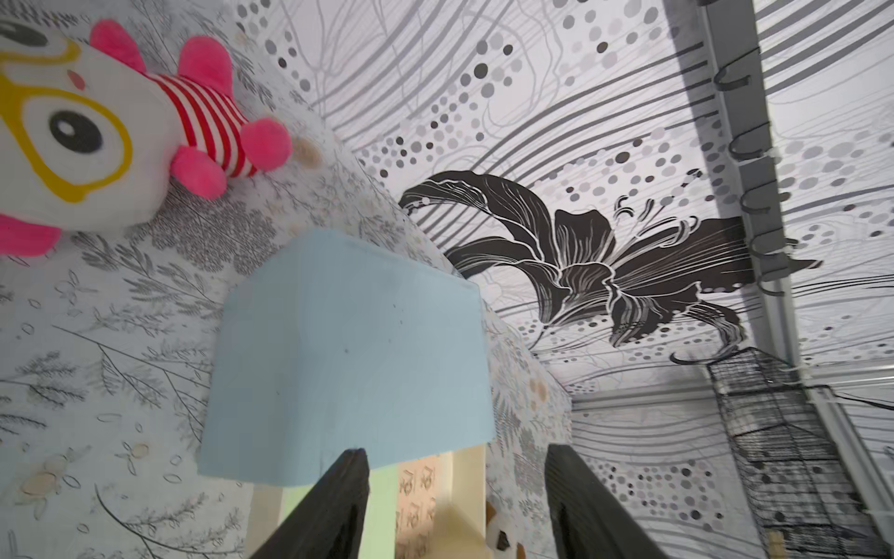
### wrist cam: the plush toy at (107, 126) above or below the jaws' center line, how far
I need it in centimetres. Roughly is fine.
8 cm up.

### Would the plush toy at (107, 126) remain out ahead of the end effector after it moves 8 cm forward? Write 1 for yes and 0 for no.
1

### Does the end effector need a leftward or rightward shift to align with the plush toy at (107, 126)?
Left.

